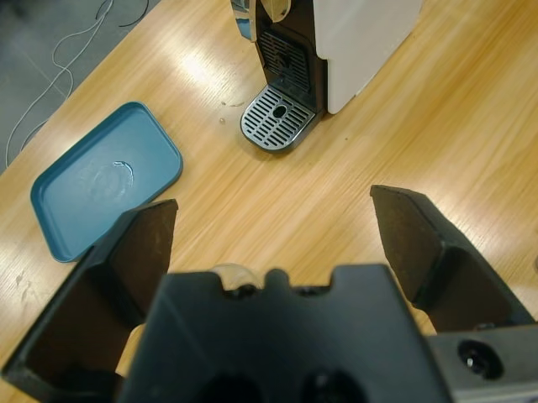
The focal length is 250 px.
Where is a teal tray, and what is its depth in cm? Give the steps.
Position in the image: (106, 180)
Opposite edges: (41, 229), (164, 131)
Size in pixels = √((164 − 41)² + (229 − 131)²) = 157 px
Actual size ≈ 24.3 cm
Depth = focal length × actual size / size in pixels = 250 × 24.3 / 157 = 38.7 cm
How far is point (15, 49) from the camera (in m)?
1.83
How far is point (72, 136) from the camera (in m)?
0.42
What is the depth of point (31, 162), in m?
0.42
